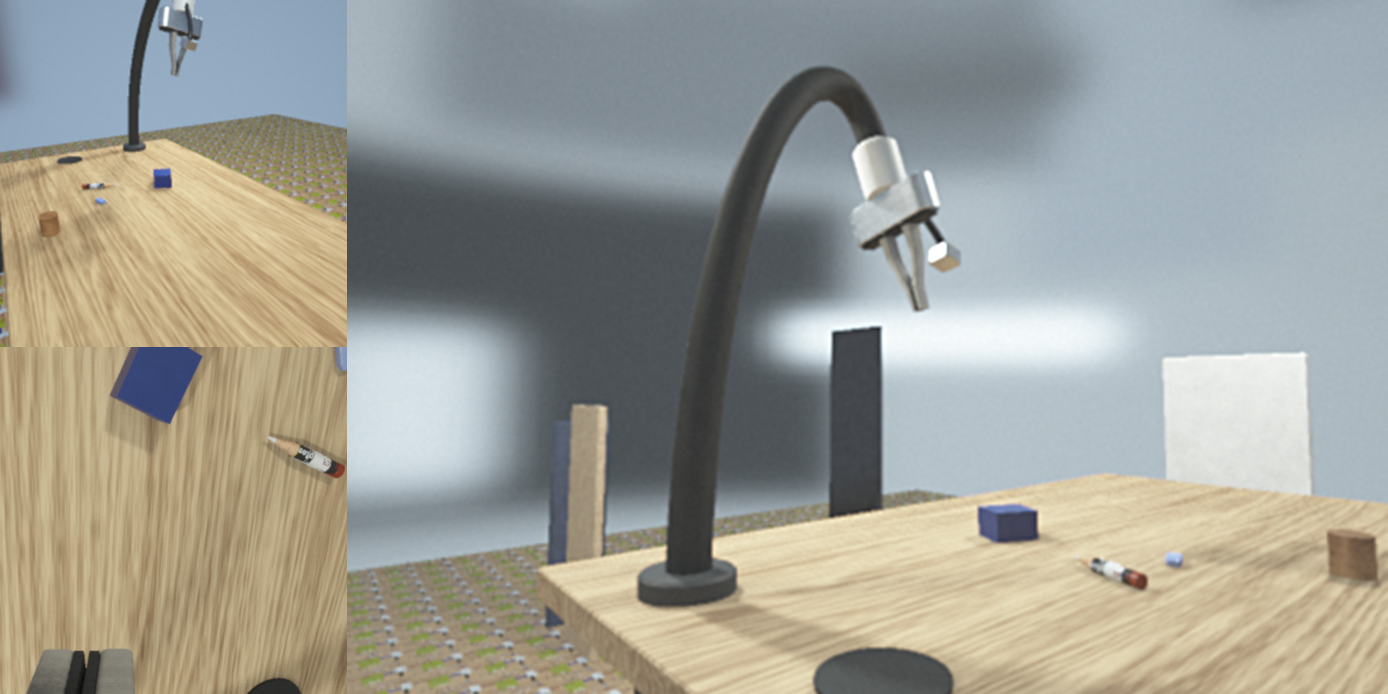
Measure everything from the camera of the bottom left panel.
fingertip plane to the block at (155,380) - 275mm.
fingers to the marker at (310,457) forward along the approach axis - 328mm.
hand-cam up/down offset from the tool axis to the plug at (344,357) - Up: 38mm.
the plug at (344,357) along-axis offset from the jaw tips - 353mm.
